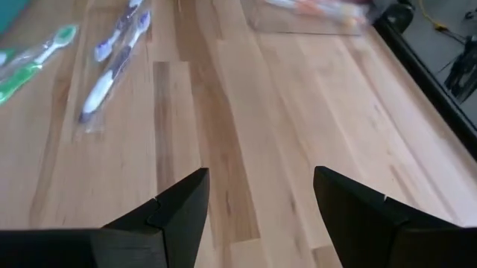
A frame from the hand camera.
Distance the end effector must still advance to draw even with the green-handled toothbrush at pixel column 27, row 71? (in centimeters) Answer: 17.2 cm
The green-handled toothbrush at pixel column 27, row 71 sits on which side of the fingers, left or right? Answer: Left
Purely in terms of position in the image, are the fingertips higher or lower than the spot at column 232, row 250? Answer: Higher
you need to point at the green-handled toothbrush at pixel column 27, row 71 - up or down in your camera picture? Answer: Up
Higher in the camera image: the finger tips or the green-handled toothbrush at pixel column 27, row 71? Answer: The green-handled toothbrush at pixel column 27, row 71
